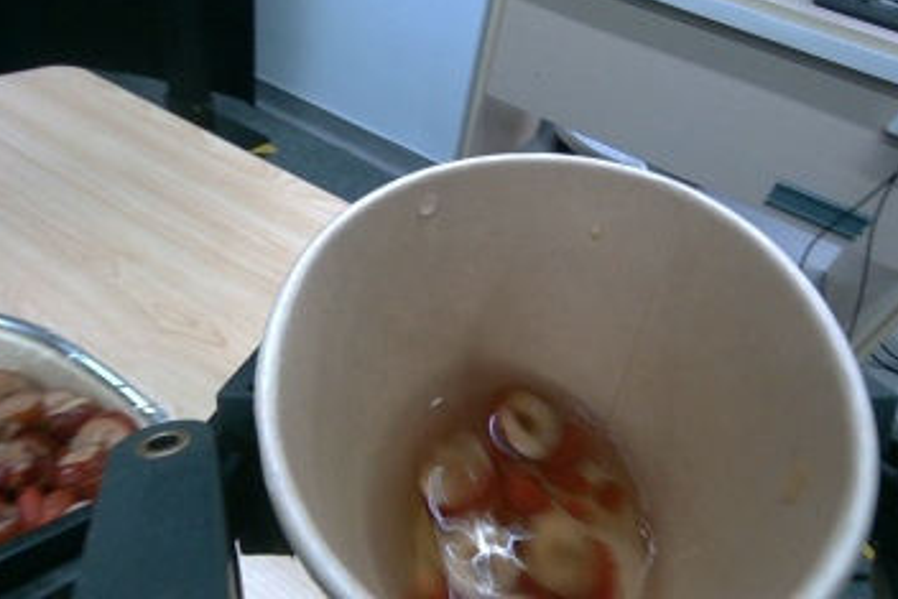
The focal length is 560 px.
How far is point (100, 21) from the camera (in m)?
1.466
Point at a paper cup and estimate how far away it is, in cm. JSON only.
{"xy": [552, 274], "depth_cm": 12.0}
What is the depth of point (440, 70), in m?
1.524
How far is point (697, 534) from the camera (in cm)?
9.5
